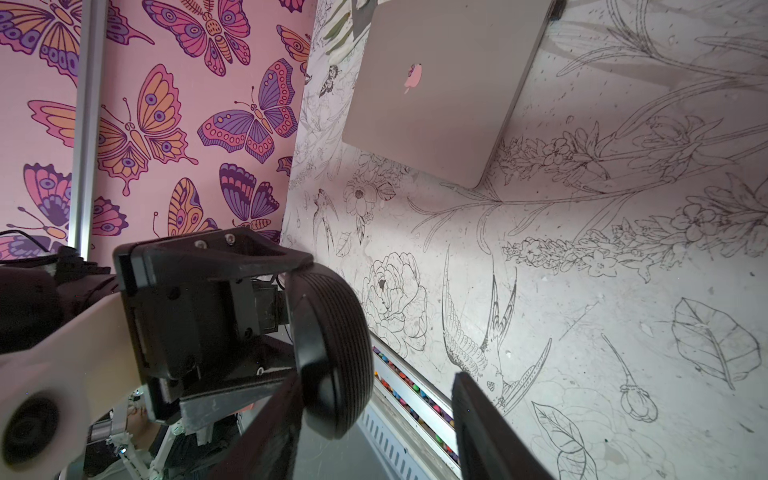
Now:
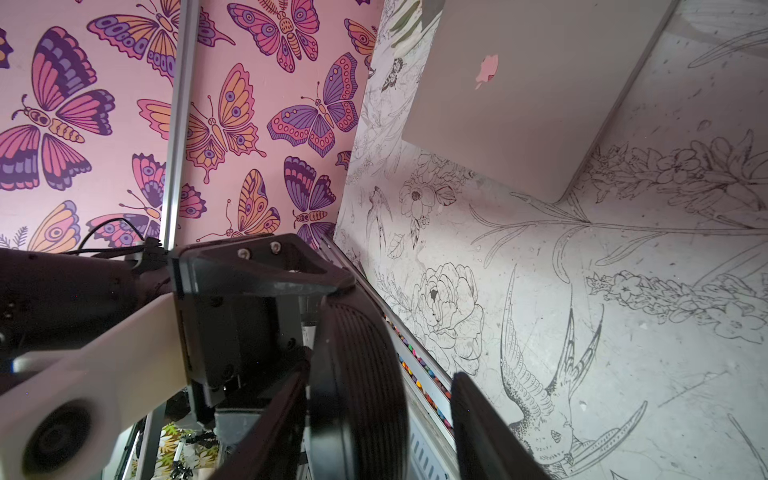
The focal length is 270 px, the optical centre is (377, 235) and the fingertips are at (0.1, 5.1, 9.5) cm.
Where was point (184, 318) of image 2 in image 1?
[136, 315]
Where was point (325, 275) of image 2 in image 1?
[287, 256]
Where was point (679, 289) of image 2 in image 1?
[564, 245]
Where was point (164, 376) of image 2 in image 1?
[118, 374]
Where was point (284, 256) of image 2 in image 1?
[238, 248]
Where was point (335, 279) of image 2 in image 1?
[297, 257]
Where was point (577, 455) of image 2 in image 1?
[507, 396]
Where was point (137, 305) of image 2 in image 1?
[65, 314]
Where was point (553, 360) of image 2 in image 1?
[483, 321]
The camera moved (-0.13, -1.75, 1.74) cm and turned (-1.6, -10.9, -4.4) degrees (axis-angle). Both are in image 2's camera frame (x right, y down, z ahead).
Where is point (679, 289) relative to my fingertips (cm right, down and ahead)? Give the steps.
Same point in image 1: (564, 245)
Lens distortion: small, but non-square pixels can throw off triangulation
Depth by eye ≈ 18.0 cm
Right of the camera ≈ 20.2 cm
Down from the camera ≈ 3.4 cm
From the fingertips = (right, down, depth) - fingertips = (20.2, 3.4, 18.0) - (0.1, 5.1, 9.5) = (20.1, -1.7, 8.5) cm
If I closed now, would that point be between the fingertips? no
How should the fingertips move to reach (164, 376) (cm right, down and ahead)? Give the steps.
Same point in image 1: (118, 374)
Lens distortion: small
With the camera's turn undone = (118, 374) rotated by (1.6, 10.9, 4.4) degrees = (197, 330)
Parallax in y = 330 - 376 = -46 px
Pixels from centre = 330 - 235 = 95 px
Depth = (focal length × move down - pixels from centre × move ahead) / parallax = (270 × (-1.75) - 95 × 1.74) / (-46) = (-472.5 - 165.3) / (-46) = -637.8 / (-46) = 13.9 cm
Right of the camera ≈ -11.0 cm
Down from the camera ≈ 6.7 cm
From the fingertips = (right, down, depth) - fingertips = (-11.0, 6.7, 13.9) - (0.1, 5.1, 9.5) = (-11.1, 1.6, 4.4) cm
If I closed now, would that point be between the fingertips? no
